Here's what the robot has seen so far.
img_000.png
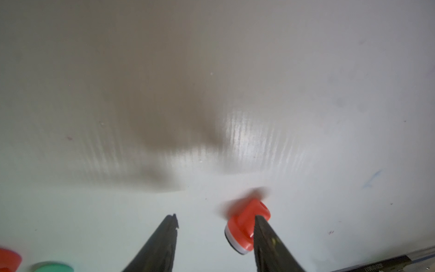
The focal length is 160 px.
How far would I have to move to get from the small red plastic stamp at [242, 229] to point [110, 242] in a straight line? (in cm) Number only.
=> 10.6
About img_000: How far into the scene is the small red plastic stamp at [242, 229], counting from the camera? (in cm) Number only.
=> 12.7
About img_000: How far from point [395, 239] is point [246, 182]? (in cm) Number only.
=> 33.6
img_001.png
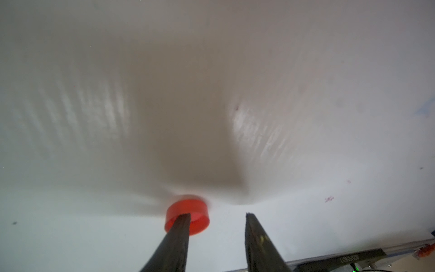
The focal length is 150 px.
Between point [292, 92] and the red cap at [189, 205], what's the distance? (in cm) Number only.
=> 7.4
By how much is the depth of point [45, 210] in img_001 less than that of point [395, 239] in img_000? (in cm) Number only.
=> 19.1
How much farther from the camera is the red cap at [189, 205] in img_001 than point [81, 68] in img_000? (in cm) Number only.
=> 2.2
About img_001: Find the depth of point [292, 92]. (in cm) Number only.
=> 6.0
